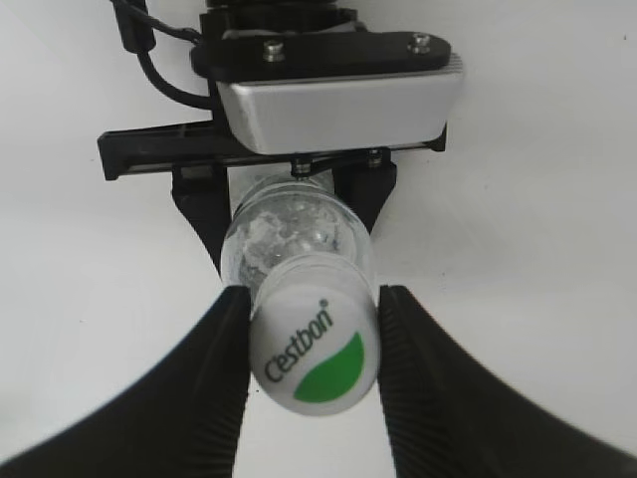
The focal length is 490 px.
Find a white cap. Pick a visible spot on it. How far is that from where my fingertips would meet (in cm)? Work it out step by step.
Where the fingertips would meet: at (316, 323), depth ≈ 12.1 cm
White cap: at (315, 341), depth ≈ 10.4 cm
Forward = object depth − fingertip depth = 10.4 − 12.1 = -1.7 cm
Right of the fingertips ≈ 0.0 cm
Down from the fingertips ≈ 0.0 cm
Straight-line distance = √(forward² + right² + down²) = √((-1.7)² + 0.0² + 0.0²) = 1.7 cm
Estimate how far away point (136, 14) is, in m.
0.23
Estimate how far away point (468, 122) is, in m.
0.29
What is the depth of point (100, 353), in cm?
29.5
